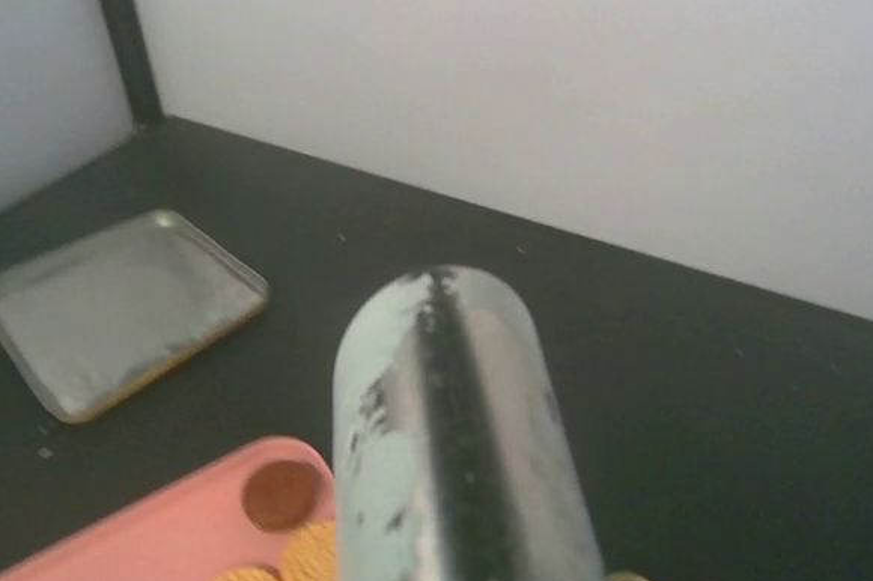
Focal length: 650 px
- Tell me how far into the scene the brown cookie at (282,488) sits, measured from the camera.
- about 400 millimetres
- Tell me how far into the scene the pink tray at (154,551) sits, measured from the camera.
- about 382 millimetres
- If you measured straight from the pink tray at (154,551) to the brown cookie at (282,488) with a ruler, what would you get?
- about 80 millimetres
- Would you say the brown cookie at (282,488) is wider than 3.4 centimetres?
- yes
